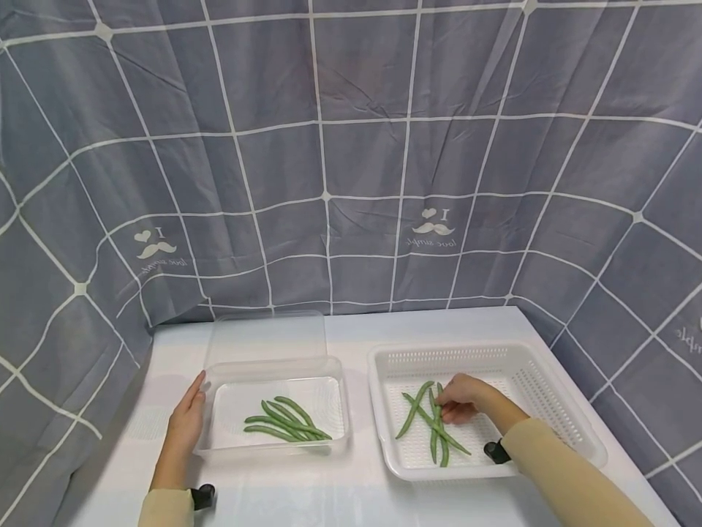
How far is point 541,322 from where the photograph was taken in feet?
2.990

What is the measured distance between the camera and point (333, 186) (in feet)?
2.290

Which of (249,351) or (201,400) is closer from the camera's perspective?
(201,400)

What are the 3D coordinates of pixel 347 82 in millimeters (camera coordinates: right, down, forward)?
(-7, -331, 568)

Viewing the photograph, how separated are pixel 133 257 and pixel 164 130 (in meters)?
0.294

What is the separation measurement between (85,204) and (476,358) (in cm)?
80.4

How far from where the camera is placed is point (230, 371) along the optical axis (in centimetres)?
76.8

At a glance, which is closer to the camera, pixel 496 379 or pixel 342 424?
pixel 342 424

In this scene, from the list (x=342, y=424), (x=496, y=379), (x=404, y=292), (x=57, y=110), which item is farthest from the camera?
(x=404, y=292)

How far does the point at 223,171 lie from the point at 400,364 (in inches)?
22.01

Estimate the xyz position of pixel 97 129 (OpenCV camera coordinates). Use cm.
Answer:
(-42.4, -24.9, 54.8)

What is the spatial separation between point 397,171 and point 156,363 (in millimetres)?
724

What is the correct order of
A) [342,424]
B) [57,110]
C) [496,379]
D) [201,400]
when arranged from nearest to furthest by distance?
[57,110] → [201,400] → [342,424] → [496,379]

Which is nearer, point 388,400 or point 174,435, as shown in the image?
point 174,435

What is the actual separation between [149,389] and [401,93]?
82.6cm

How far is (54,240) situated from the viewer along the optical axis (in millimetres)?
464

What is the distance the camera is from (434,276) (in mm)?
867

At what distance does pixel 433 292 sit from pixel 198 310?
1.997 feet

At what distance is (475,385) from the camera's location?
0.602 m

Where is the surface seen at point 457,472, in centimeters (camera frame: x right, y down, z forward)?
(16.3, 35.9, 54.8)

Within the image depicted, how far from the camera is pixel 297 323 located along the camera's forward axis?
893 mm

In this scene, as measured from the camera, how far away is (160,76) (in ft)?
1.728

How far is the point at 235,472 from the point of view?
0.605m
